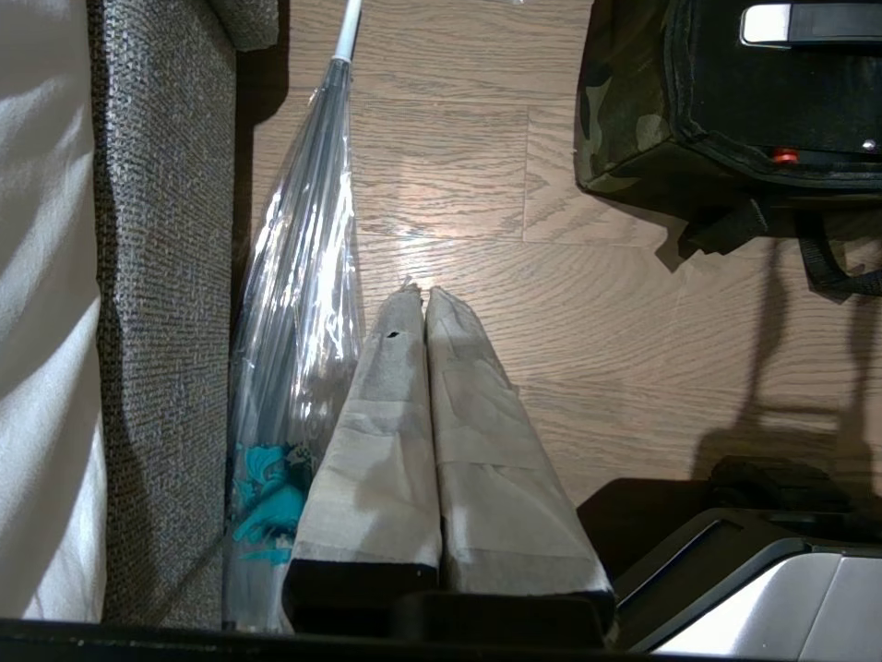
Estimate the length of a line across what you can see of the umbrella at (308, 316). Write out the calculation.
Physical span ≈ 11.2 cm
Endpoints: (240, 304), (361, 326)
Apparent span = sqrt((361 - 240)^2 + (326 - 304)^2) = 123 px
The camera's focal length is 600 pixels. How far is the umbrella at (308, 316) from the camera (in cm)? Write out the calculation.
Distance = focal length * physical span / apparent span = 600 * 11.2 / 123 = 54.6 cm
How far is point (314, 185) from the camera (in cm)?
55.2
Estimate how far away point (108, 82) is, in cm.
26.6
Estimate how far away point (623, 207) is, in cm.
56.8
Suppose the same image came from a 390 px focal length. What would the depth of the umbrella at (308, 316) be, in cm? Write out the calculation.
Distance = focal length * physical span / apparent span = 390 * 11.2 / 123 = 35.5 cm
